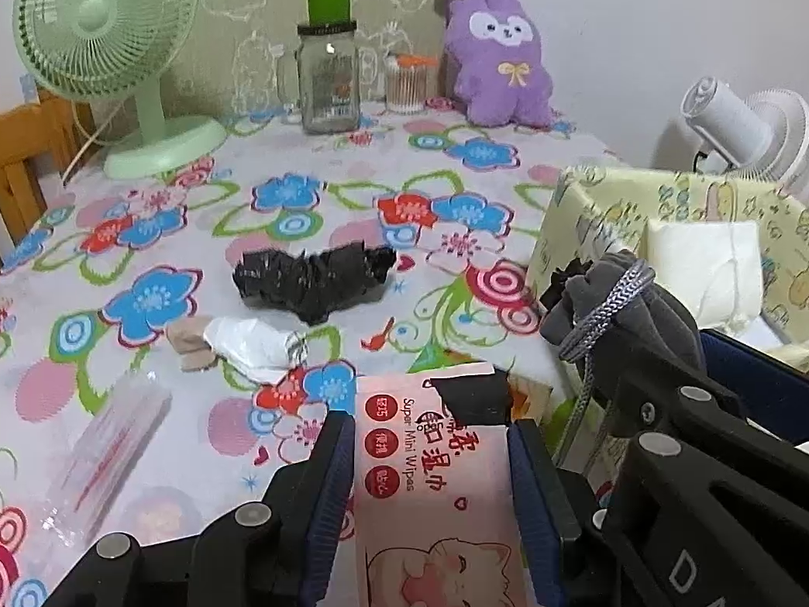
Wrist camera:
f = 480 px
If a push sent the purple plush toy sliding away from the crumpled white wrapper, which direction would it head from the camera's viewpoint, left or right?
Right.
Suppose the green desk fan were placed in the purple plush toy's spot. Would it appear larger in the camera image than it does now?
No.
To widen the gap between the crumpled white wrapper and the green desk fan by nudging only the green desk fan, which side of the green desk fan do you touch, left or right, in the camera's view?
Right.
With +z pointing forward from the camera, does the purple plush toy have the greater z coordinate compared with the green desk fan?
Yes.
Which half of the picture (right or left) would you mask so that the green desk fan disappears?
Left.
